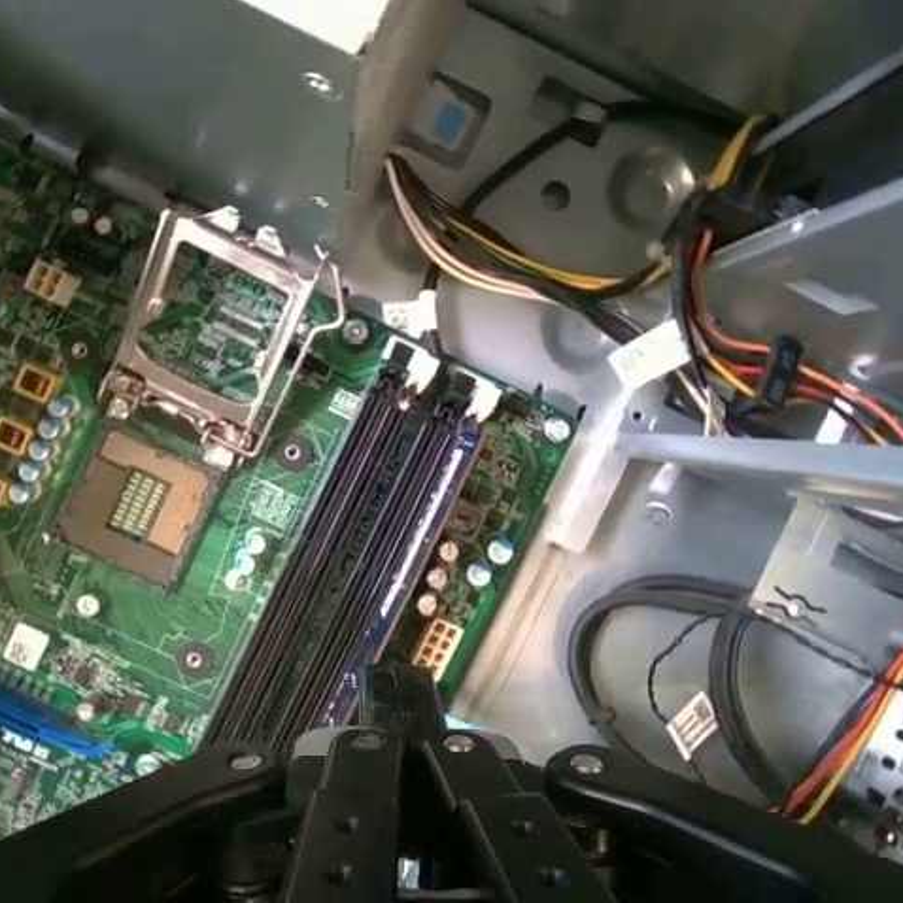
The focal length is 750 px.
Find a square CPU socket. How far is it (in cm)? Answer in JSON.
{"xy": [140, 501], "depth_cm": 23.8}
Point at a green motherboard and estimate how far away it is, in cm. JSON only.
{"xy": [65, 548], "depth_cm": 23.9}
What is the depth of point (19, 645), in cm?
24.0
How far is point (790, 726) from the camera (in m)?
0.261
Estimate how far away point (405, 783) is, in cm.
11.6
